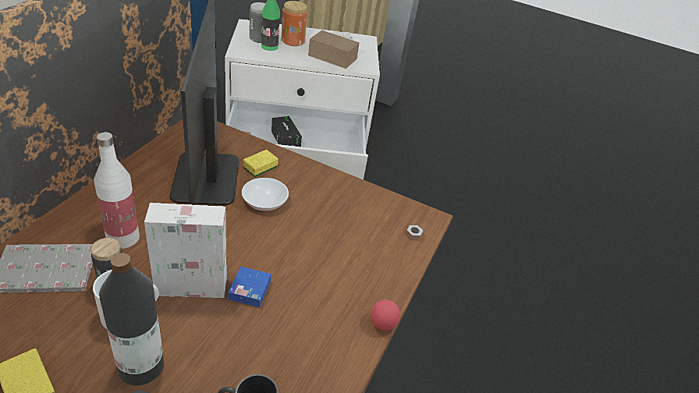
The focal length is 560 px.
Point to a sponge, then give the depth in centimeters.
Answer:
(260, 163), 160.9 centimeters

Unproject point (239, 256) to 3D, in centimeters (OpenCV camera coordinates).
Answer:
(-26.9, 14.7, 137.2)

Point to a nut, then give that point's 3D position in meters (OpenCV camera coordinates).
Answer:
(416,234), at (0.177, 0.101, 1.486)

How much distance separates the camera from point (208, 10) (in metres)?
1.40

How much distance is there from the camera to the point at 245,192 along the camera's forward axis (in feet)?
4.97

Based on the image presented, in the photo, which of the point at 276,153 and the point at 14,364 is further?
the point at 276,153

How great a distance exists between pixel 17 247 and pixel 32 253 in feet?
0.13

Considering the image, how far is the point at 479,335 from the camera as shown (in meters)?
2.12

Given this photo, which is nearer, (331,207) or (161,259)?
(161,259)

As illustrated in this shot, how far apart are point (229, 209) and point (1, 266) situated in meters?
0.53

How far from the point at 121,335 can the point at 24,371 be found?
231mm

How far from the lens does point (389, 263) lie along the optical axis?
1419mm

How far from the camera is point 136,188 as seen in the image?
4.945 feet

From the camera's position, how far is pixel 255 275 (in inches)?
51.08

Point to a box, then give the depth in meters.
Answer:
[187,249], 1.160 meters

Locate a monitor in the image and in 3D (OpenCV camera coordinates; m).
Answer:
(203, 129), at (-0.372, -0.169, 1.418)

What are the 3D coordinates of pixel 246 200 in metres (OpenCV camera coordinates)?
(-0.271, 0.011, 1.474)

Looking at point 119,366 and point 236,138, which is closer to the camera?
point 119,366

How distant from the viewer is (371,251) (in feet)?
4.74

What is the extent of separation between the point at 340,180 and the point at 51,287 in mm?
797

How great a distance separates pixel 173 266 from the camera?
3.901ft
